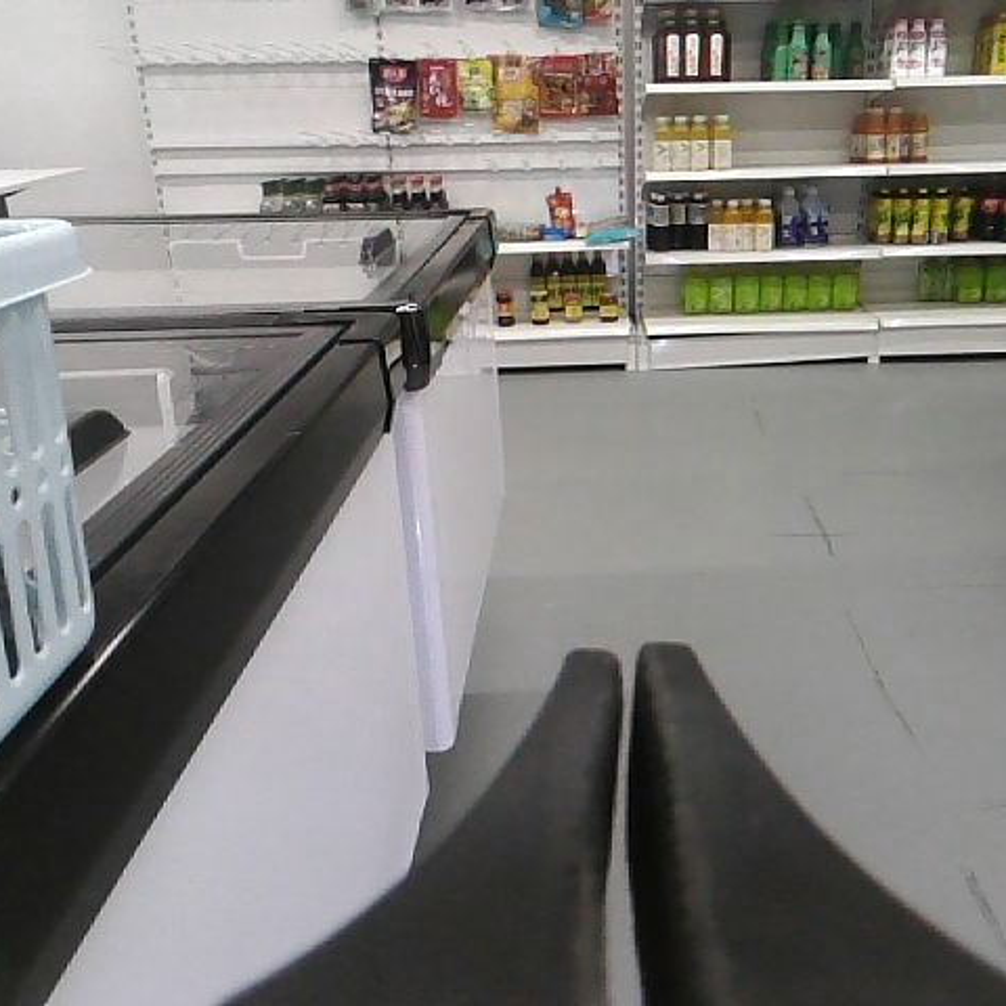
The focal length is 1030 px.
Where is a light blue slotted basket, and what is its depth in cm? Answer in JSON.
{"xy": [28, 483], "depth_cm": 34.0}
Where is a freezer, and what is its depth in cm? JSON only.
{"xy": [221, 451], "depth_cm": 63.3}
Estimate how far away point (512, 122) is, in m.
4.033
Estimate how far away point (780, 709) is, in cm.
184.4
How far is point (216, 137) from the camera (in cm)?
405.2
